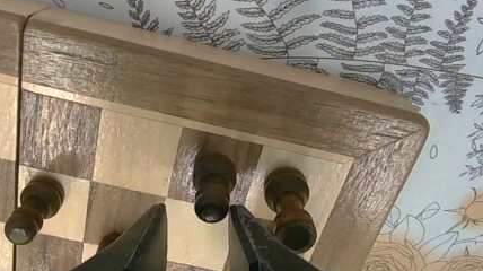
> If you had to point to where the dark brown pawn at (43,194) is, would you point left or right of centre?
Left.
> Turning the picture 90 degrees anticlockwise into portrait, which half would hold the dark brown pawn, the top or bottom?
Bottom.
> Which half of the photo would you search to find the part of the board at (108,108), right or left?
Left.
